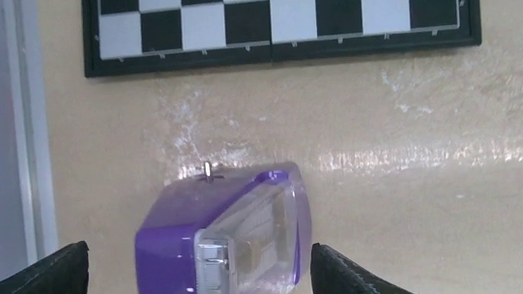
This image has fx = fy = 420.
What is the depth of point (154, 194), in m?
0.369
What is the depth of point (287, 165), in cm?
35.1
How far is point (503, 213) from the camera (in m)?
0.330
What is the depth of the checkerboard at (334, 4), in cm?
33.8
